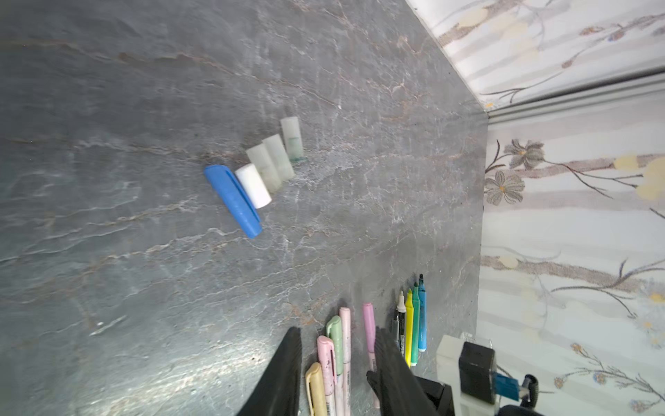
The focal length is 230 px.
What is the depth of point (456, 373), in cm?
20.4
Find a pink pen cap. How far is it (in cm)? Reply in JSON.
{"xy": [324, 343], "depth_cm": 23.8}
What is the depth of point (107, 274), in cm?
13.3
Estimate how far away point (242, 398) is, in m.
0.191
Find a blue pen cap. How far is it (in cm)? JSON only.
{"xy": [220, 176], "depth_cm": 16.3}
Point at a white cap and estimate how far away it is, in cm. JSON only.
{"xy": [248, 174], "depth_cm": 17.5}
